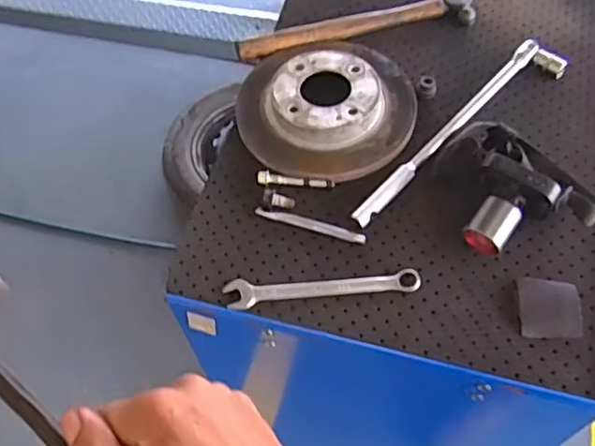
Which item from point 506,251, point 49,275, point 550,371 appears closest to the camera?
point 550,371

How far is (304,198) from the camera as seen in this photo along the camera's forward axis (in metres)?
0.72

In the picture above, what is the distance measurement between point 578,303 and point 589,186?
0.16 meters

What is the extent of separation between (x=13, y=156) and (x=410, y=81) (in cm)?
187.3

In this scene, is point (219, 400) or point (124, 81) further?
point (124, 81)

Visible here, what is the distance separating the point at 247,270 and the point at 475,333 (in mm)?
250

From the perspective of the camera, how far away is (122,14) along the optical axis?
2.45 m

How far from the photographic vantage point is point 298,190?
2.385ft

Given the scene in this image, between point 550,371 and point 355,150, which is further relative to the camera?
point 355,150

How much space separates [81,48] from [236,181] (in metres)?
1.74

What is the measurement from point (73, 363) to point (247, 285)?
1.53 meters

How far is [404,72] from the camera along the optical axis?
822 millimetres

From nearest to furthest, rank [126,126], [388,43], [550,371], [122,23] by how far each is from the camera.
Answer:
[550,371] < [388,43] < [126,126] < [122,23]

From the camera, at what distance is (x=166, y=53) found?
87.36 inches

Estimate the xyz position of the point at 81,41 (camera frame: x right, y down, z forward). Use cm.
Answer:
(-78.4, -66.0, 223.1)

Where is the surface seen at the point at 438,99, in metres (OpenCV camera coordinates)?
(0.181, -0.159, 0.791)

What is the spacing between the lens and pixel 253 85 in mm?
787

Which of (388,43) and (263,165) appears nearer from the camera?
(263,165)

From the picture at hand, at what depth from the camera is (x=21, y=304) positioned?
1.92 meters

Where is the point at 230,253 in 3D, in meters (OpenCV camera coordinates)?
(-0.075, 0.034, 0.689)

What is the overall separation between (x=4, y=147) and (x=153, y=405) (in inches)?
86.30

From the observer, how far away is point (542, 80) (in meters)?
0.81

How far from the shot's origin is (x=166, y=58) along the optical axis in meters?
2.20
